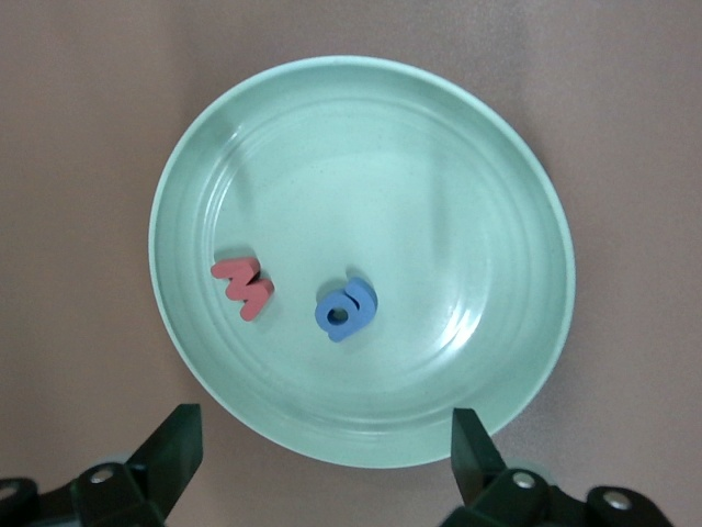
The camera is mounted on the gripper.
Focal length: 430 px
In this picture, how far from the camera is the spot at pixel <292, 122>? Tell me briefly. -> Somewhere near 0.193 m.
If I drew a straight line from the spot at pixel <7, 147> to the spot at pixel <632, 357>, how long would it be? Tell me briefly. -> Looks like 0.355 m.
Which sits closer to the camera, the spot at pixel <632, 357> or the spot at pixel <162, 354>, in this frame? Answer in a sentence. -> That's the spot at pixel <632, 357>.
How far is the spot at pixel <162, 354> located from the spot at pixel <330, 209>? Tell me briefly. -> Straight line: 0.150 m.
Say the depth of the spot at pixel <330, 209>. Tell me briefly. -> Approximately 0.209 m.
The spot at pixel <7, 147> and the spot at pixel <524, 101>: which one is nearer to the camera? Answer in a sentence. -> It looks like the spot at pixel <524, 101> is nearer.
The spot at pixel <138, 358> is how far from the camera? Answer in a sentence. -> I'd say 0.274 m.
